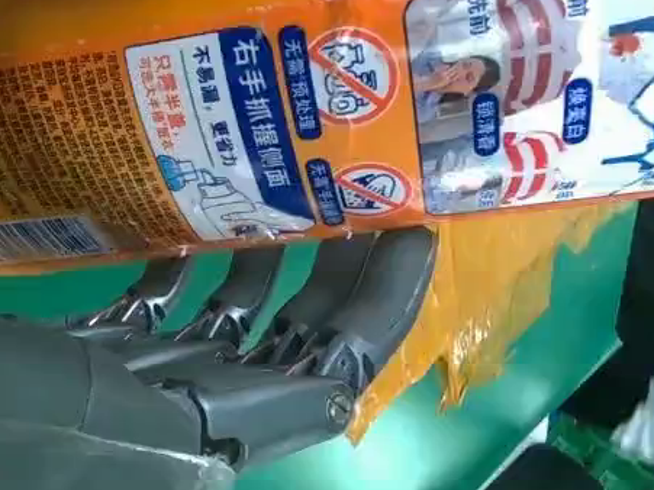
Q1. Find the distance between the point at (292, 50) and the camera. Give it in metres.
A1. roughly 0.107m

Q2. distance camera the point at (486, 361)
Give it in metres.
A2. roughly 0.596m

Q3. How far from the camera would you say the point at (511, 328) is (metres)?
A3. roughly 0.602m

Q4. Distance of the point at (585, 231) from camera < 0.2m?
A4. no

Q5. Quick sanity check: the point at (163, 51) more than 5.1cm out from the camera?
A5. yes

